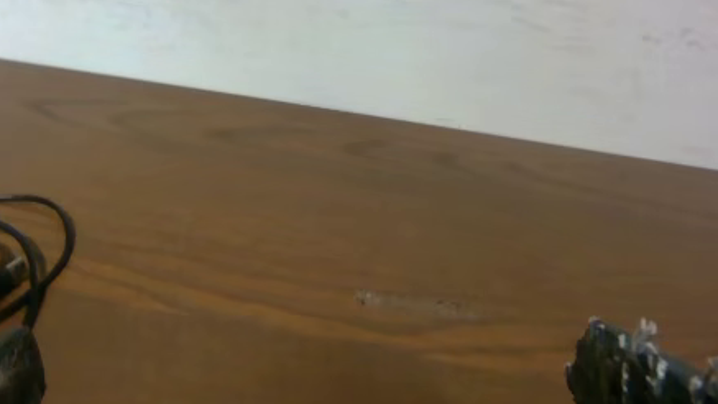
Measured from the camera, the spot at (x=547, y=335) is 36 cm away.
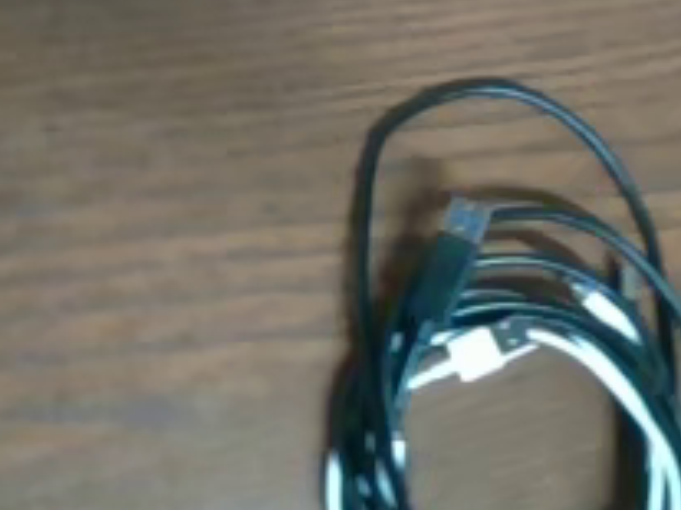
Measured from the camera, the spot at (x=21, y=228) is 33 cm away.
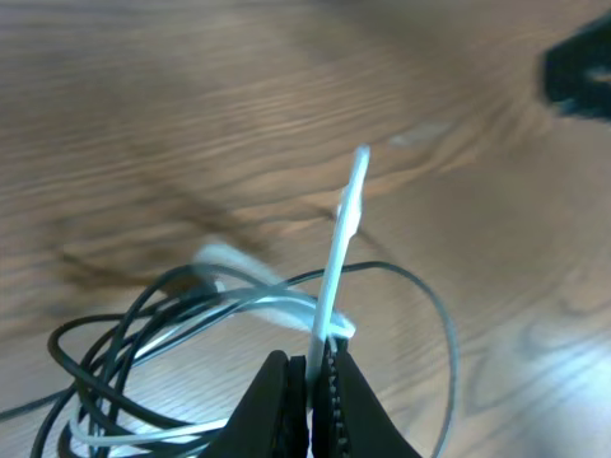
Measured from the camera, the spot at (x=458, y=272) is 40 cm away.
